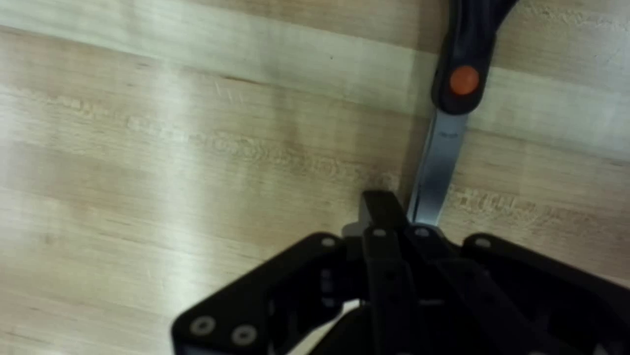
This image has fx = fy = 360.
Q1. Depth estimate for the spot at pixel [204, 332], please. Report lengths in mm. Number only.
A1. 81

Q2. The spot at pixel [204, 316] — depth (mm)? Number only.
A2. 86

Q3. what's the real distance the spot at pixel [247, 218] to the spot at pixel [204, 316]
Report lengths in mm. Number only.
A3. 94

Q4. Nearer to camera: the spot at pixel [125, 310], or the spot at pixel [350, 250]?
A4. spot at pixel [350, 250]

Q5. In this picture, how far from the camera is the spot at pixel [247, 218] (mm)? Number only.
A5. 179

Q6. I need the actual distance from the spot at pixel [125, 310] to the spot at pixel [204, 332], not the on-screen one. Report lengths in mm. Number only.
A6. 147

